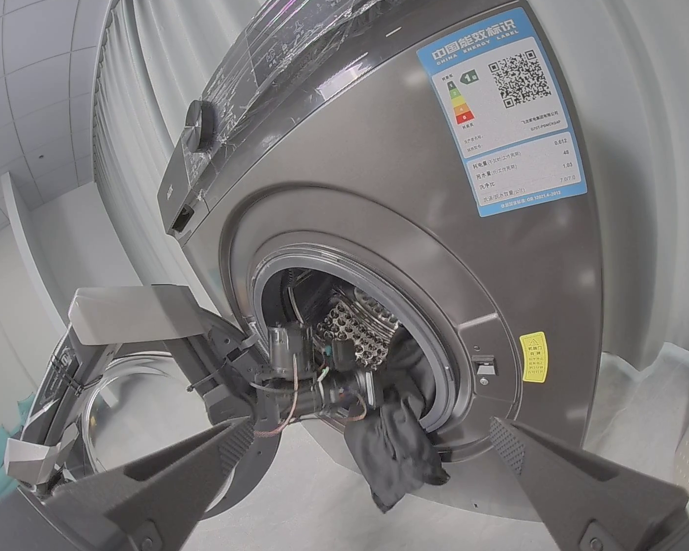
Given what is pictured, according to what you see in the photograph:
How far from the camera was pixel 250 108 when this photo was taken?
0.195 m

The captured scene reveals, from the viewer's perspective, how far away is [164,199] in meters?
0.409

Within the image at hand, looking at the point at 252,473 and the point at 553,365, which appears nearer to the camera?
the point at 553,365

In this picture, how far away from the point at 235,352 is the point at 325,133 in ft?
1.277

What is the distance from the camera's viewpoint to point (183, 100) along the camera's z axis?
0.883m

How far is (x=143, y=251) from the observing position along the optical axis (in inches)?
94.62

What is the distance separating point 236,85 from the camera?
0.197 metres

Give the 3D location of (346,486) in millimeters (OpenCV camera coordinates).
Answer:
(-3, 581, 568)

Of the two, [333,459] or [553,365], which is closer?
[553,365]

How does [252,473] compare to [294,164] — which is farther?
[252,473]

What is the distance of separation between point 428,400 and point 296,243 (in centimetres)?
25.5

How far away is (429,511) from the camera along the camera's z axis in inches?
16.34

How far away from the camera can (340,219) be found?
22.0cm

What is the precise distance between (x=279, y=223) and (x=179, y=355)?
18.9cm

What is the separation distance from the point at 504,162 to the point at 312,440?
94.5 cm

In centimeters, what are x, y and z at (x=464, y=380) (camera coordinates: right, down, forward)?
(12.0, 10.4, 22.5)

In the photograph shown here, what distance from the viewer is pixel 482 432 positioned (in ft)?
0.800

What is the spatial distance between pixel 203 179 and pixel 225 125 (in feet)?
0.305

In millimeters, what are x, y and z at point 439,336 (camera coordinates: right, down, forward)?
(88, 57, 222)

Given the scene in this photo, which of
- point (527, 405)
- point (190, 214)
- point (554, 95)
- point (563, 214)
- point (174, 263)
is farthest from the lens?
point (174, 263)

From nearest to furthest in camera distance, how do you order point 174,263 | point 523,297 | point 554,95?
1. point 554,95
2. point 523,297
3. point 174,263

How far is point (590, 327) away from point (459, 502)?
489mm

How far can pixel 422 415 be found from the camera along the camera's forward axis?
0.987 ft
